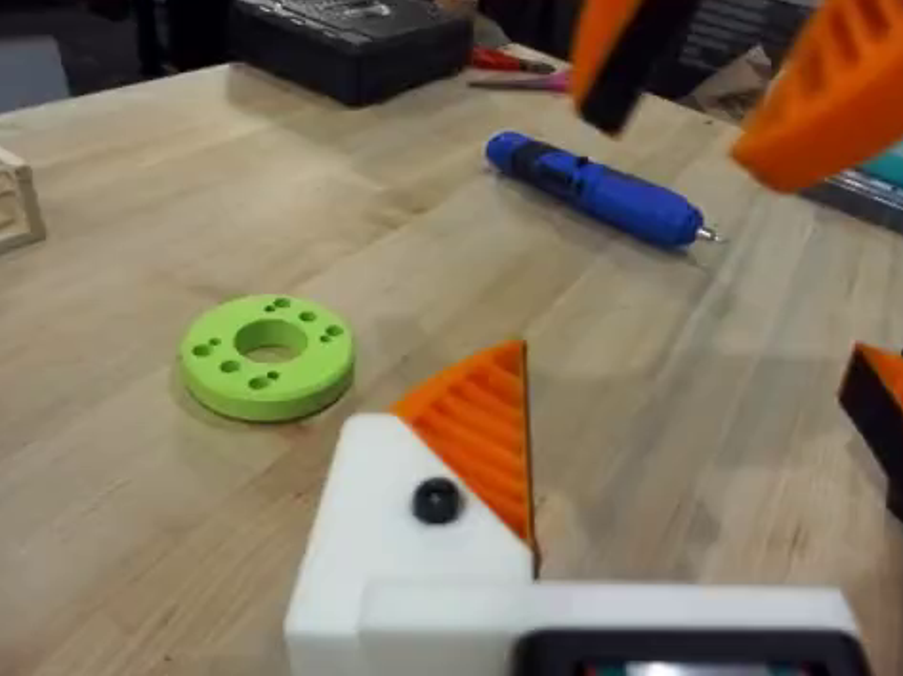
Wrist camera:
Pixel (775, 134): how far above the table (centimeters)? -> ~23.2 cm.
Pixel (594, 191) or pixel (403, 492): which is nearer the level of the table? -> Pixel (594, 191).
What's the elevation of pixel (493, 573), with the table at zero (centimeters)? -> ~18.7 cm.
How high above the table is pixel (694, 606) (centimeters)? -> ~20.1 cm.
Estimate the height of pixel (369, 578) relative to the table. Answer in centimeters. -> ~18.4 cm.
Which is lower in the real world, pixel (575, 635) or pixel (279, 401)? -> Pixel (279, 401).
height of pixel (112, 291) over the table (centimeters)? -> ~0.0 cm.
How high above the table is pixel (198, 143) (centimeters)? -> ~0.0 cm.
